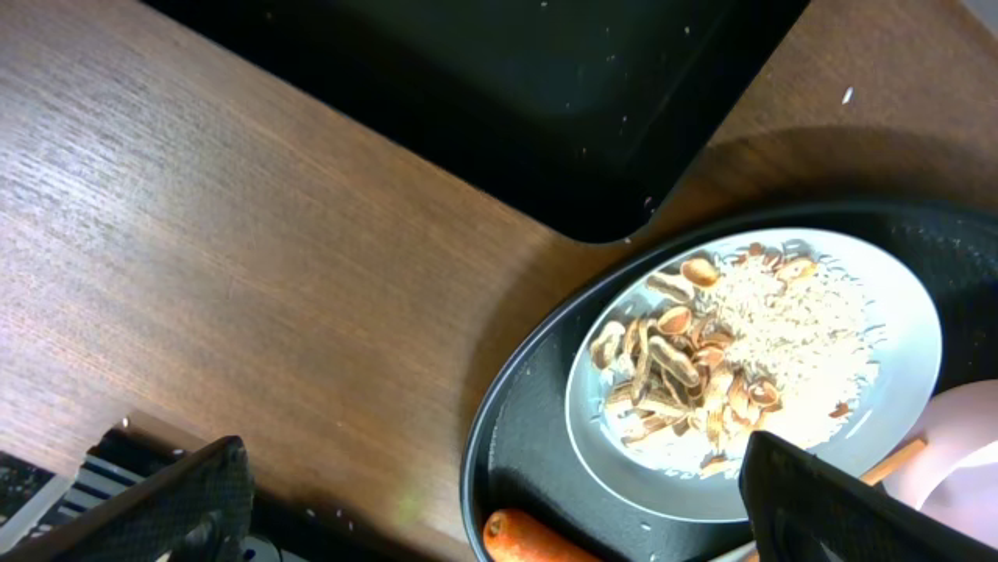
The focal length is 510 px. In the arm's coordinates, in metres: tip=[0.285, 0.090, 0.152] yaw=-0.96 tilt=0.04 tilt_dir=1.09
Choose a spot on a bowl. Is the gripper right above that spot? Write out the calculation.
Bowl: at (697, 500)
Spot straight below the gripper: (505, 215)
Gap right in the picture ~ 0.123 m
Gap up in the picture ~ -0.184 m
Picture right, in the arm's axes = (cos(yaw), sin(yaw)) = (cos(-0.96), sin(-0.96)) = (0.574, -0.819)
Picture up, in the arm's axes = (-sin(yaw), cos(yaw)) = (0.819, 0.574)
Move = gap right * picture right + gap up * picture up = 0.123 * (0.574, -0.819) + (-0.184) * (0.819, 0.574) = (-0.080, -0.206) m
Target = tip + move = (0.285, 0.090) + (-0.080, -0.206) = (0.205, -0.116) m
Distance to move = sqrt((-0.080)**2 + (-0.206)**2) = 0.221 m
Lined up (within 0.02 m)? 0.221 >= 0.02, so no
